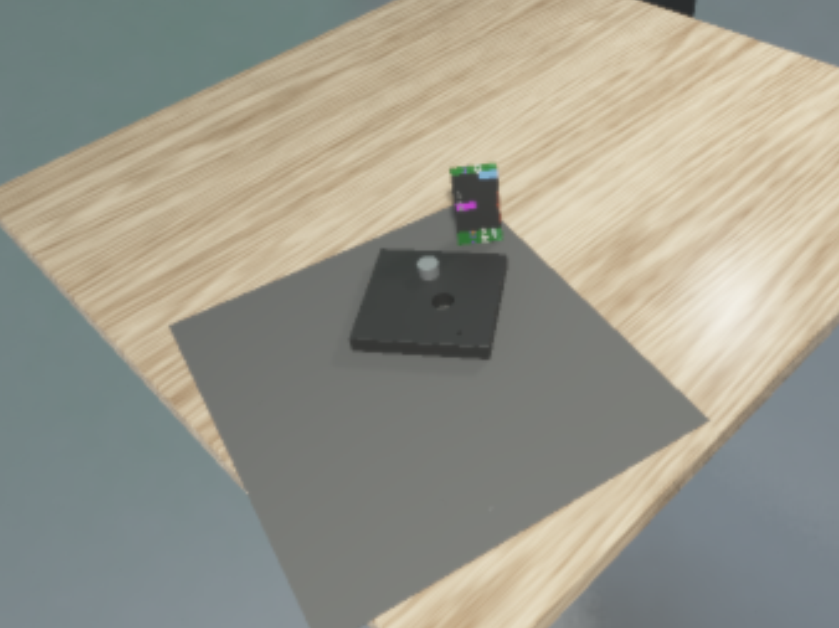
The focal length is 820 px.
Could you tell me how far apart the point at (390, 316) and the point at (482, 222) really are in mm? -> 138
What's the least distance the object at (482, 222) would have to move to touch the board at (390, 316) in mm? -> 27
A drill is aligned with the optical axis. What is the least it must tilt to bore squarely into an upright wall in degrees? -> 44
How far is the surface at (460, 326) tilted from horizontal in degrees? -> 0
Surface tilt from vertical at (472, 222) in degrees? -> 0
